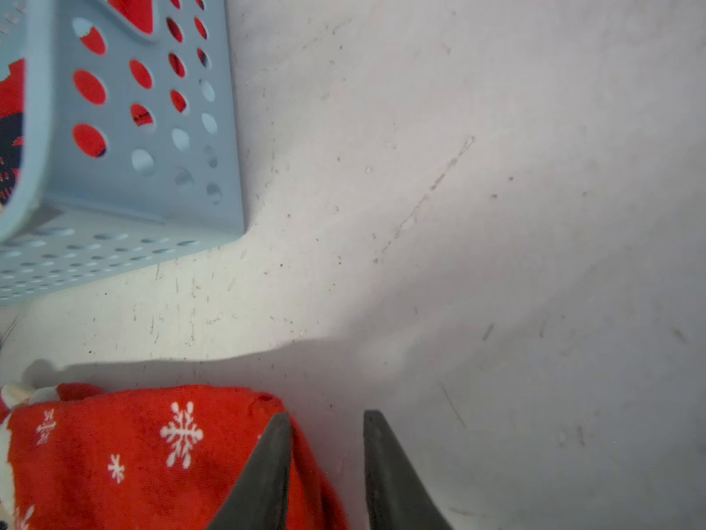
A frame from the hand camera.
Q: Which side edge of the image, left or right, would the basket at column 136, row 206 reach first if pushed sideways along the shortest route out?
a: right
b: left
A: b
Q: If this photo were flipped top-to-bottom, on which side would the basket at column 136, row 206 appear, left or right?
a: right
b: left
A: b
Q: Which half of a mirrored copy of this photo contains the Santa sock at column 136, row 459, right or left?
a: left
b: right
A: b
